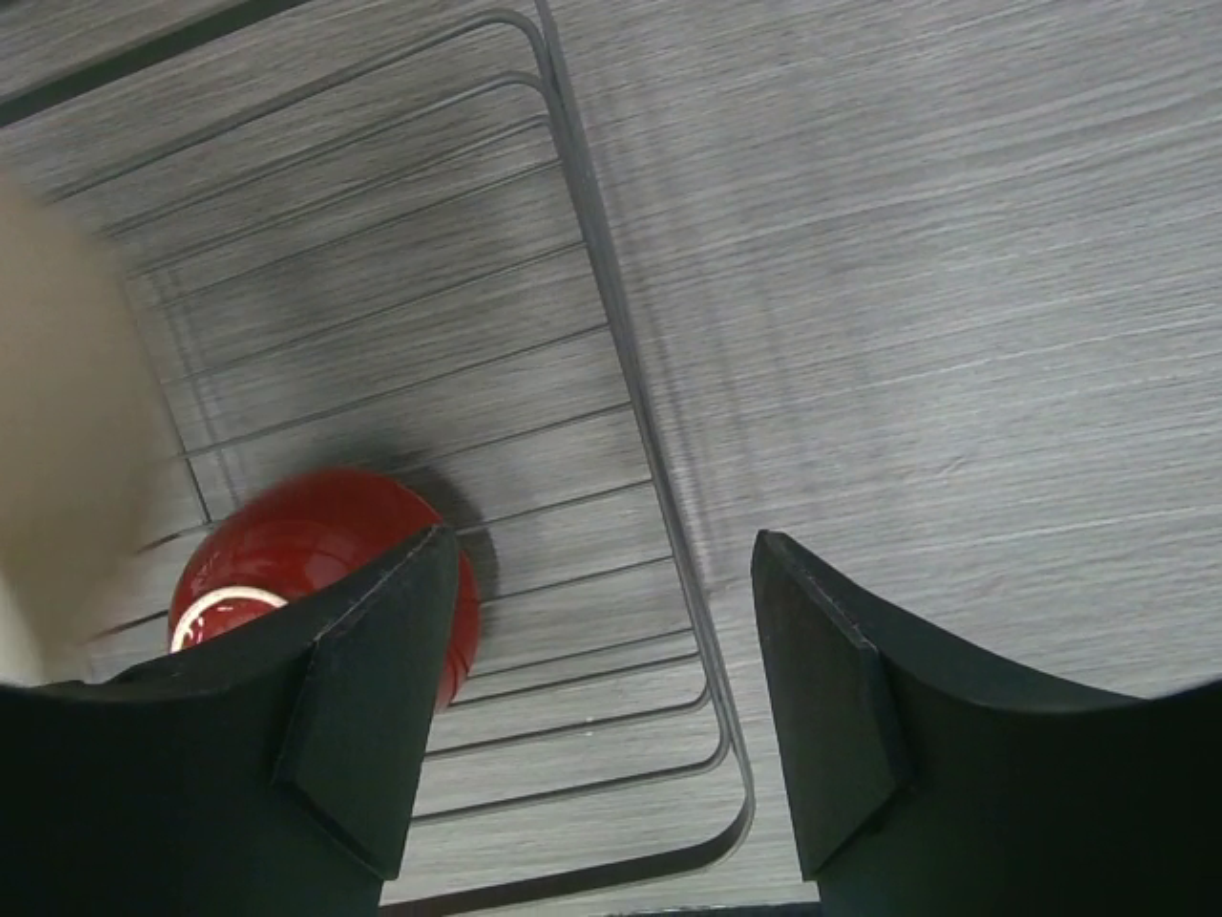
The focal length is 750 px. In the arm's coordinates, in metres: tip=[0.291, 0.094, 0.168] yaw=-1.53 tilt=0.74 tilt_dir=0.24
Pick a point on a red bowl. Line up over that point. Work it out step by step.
Red bowl: pixel (325, 524)
Going straight down, the gripper lands at: (676, 447)
Offset right in the picture ≈ -0.109 m
Offset up in the picture ≈ -0.020 m
Picture right, in the arm's axes = (cos(yaw), sin(yaw)) = (cos(-1.53), sin(-1.53)) = (0.041, -0.999)
Picture up, in the arm's axes = (-sin(yaw), cos(yaw)) = (0.999, 0.041)
Move = offset right × picture right + offset up × picture up = -0.109 × (0.041, -0.999) + (-0.020) × (0.999, 0.041) = (-0.024, 0.108) m
Target = tip + move = (0.291, 0.094) + (-0.024, 0.108) = (0.267, 0.202) m
Distance to move = √((-0.024)² + 0.108²) = 0.111 m
Lined up already (within 0.02 m)? 0.111 ≥ 0.02, so no
